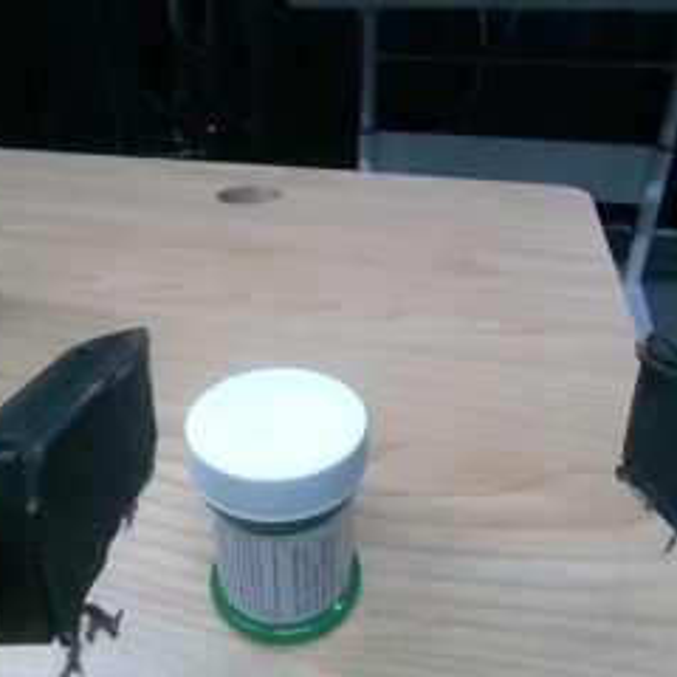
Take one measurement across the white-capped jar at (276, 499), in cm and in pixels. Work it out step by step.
Actual size ≈ 6.5 cm
Endpoints: (276, 370), (276, 641)
Size in pixels = 641 - 370 = 271 px
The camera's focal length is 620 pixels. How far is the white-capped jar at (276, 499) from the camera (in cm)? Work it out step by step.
Depth = focal length × actual size / size in pixels = 620 × 6.5 / 271 = 14.9 cm
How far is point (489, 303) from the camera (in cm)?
30.7
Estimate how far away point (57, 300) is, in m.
0.309
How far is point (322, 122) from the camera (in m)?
1.912
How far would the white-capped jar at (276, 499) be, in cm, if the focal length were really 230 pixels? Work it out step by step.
Depth = focal length × actual size / size in pixels = 230 × 6.5 / 271 = 5.5 cm
